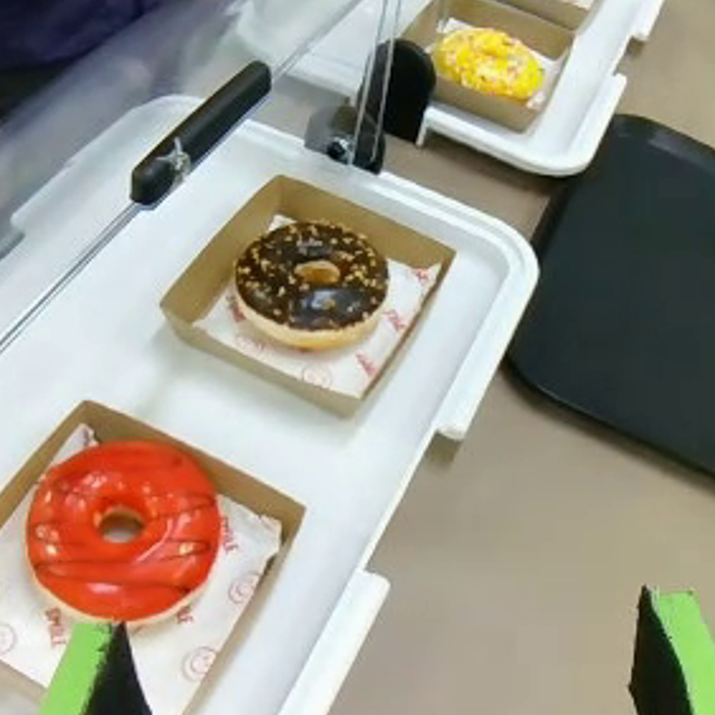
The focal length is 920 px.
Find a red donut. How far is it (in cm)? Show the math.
Position in the image: (145, 490)
Opposite edges: (26, 531), (221, 531)
Size in pixels = 221 − 26 = 195 px
Real size ≈ 9.3 cm
Depth = focal length × real size ÷ size in pixels = 920 × 9.3 ÷ 195 = 43.9 cm
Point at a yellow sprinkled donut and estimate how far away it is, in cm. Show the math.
Position in the image: (483, 59)
Opposite edges: (436, 43), (542, 79)
Size in pixels = √((542 − 436)² + (79 − 43)²) = 112 px
Real size ≈ 9.3 cm
Depth = focal length × real size ÷ size in pixels = 920 × 9.3 ÷ 112 = 76.4 cm
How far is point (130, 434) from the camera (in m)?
0.463
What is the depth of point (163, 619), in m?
0.418
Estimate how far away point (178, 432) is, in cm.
49.1
